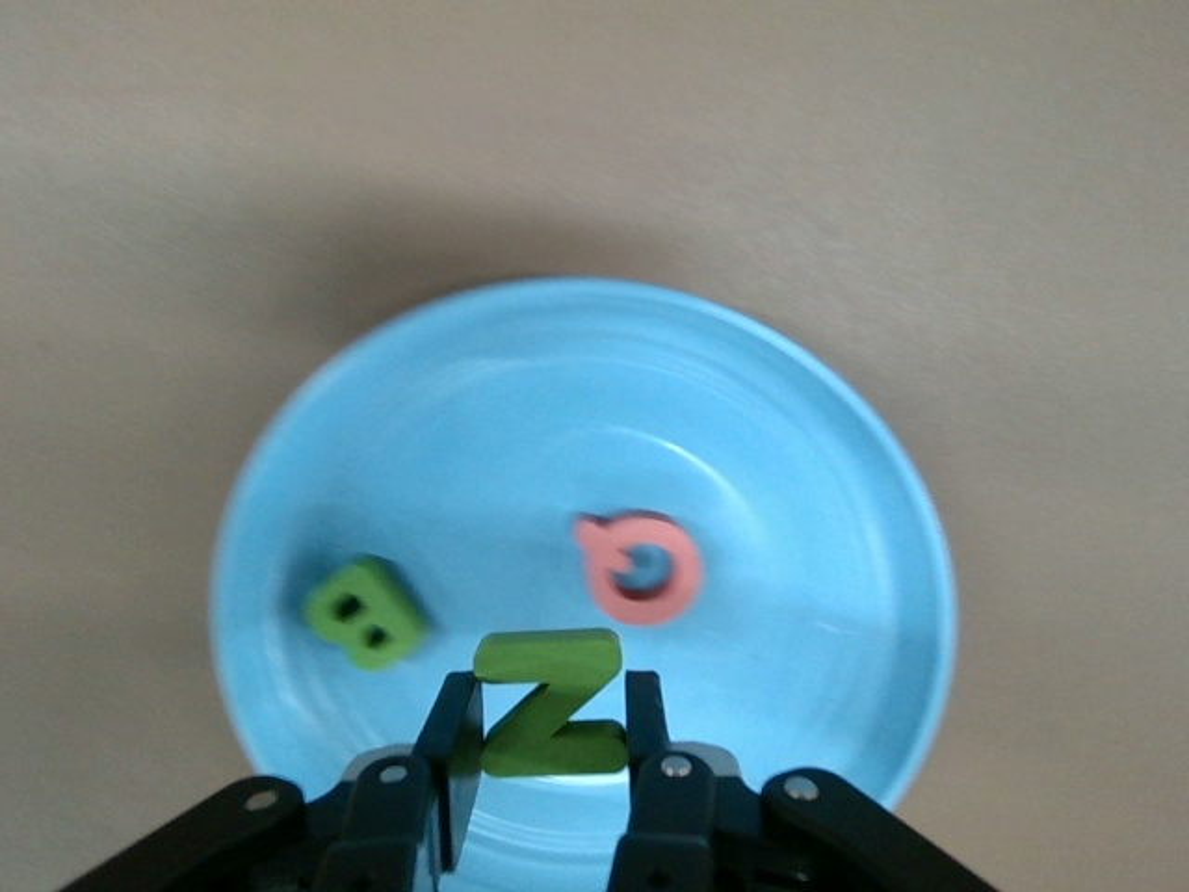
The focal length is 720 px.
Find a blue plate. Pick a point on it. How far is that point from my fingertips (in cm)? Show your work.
Where the fingertips would meet: pixel (551, 710), depth ≈ 16.4 cm
Blue plate: pixel (509, 409), depth ≈ 19.5 cm
Ahead = object depth − fingertip depth = 19.5 − 16.4 = 3.1 cm
Right of the fingertips ≈ -1.3 cm
Down from the fingertips ≈ -7.0 cm
Total distance = √(ahead² + right² + down²) = √(3.1² + (-1.3)² + (-7.0)²) = 7.8 cm
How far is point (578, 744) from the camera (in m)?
0.152
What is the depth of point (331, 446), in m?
0.190
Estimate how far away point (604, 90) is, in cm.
18.2
